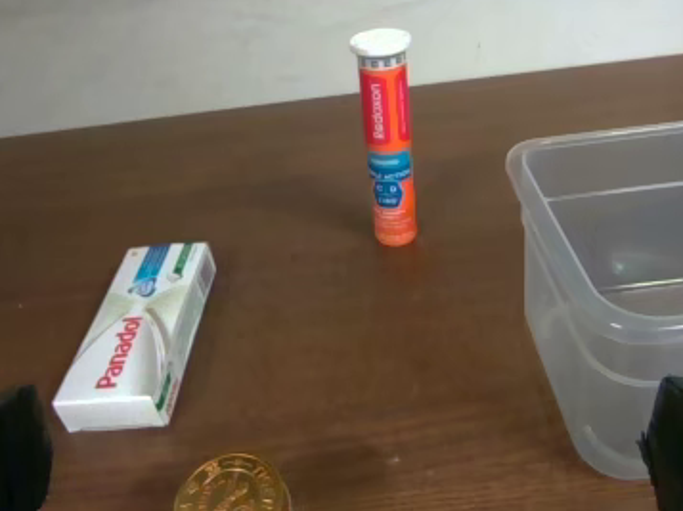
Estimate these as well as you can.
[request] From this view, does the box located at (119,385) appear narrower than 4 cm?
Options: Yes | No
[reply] No
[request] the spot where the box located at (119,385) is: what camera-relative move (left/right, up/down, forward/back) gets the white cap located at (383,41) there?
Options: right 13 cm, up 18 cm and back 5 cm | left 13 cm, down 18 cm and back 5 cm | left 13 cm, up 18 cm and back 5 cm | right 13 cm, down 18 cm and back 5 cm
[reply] left 13 cm, down 18 cm and back 5 cm
